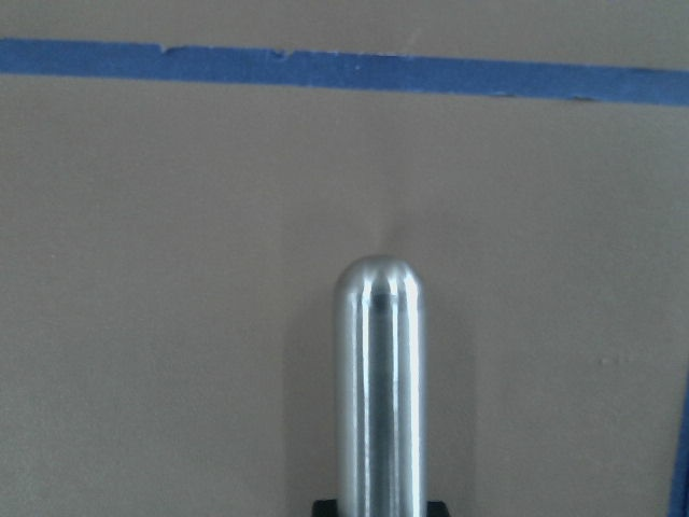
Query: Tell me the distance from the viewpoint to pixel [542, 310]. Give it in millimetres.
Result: Depth: 154 millimetres.
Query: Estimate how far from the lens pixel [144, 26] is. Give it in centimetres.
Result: It's 14 centimetres away.
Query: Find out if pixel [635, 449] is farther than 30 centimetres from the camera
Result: no
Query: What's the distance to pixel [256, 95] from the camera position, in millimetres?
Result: Its depth is about 144 millimetres.
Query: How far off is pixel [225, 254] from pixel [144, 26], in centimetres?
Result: Roughly 7 centimetres.
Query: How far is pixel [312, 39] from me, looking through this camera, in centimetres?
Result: Maybe 14 centimetres.
